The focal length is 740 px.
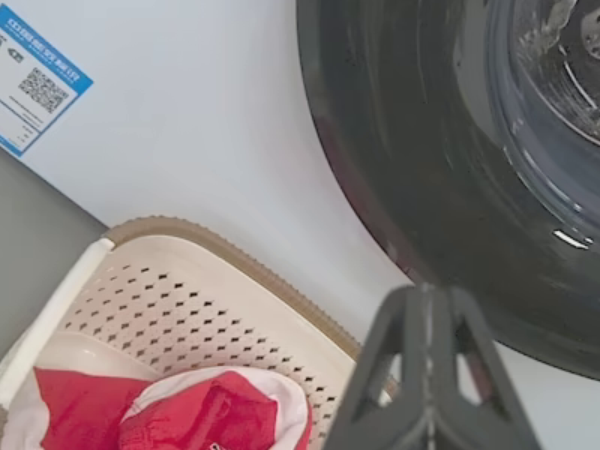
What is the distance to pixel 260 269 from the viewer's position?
21.17 inches

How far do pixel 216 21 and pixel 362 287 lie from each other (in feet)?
0.751

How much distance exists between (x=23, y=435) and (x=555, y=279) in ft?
1.161

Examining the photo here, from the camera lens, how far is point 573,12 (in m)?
0.421

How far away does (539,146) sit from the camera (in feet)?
1.519

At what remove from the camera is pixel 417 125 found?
0.453 meters

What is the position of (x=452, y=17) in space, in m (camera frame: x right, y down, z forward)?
(0.086, -0.119, 0.415)

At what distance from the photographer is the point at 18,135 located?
59.8 centimetres

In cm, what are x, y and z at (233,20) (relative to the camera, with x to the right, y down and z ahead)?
(-3.9, -12.6, 47.3)

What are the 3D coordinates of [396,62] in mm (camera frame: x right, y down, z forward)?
(56, -95, 432)

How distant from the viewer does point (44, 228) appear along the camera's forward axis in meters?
0.630

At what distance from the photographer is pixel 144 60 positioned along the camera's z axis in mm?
516

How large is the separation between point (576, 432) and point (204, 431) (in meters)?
0.350

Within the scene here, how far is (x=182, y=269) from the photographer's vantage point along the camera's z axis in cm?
54.1

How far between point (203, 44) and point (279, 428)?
0.291m

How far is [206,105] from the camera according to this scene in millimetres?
522
